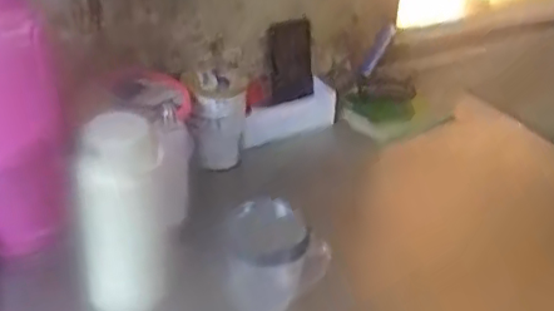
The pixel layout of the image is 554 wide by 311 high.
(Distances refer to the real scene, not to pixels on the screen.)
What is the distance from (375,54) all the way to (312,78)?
15.1cm

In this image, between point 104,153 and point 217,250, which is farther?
point 217,250

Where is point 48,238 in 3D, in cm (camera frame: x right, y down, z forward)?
(-27.8, 10.2, 85.8)

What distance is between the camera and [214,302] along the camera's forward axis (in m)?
0.789

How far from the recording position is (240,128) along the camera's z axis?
3.427 ft

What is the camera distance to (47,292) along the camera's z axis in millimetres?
747

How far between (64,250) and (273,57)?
1.818ft

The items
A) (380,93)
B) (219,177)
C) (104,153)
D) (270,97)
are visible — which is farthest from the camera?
(380,93)

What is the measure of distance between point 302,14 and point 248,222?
1.653ft

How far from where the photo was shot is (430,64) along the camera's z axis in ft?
4.590

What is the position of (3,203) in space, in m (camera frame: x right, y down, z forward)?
(-0.314, 0.055, 0.810)

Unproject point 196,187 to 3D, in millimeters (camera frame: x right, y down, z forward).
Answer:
(-117, 46, 1020)

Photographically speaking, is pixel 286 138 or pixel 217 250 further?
pixel 286 138

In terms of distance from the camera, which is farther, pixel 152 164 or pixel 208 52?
pixel 208 52

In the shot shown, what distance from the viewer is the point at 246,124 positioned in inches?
41.57

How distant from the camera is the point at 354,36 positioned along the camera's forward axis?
125.0 centimetres

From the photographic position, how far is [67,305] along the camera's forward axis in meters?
0.736

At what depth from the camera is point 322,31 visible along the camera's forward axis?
3.993ft

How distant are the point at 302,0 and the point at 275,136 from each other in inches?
9.25

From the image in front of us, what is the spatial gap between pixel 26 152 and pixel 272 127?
1.407ft

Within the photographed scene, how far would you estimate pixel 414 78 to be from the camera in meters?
1.394

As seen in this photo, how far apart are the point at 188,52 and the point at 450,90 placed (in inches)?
24.74

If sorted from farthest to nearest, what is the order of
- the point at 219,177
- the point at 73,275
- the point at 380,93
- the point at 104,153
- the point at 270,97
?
1. the point at 380,93
2. the point at 270,97
3. the point at 219,177
4. the point at 73,275
5. the point at 104,153
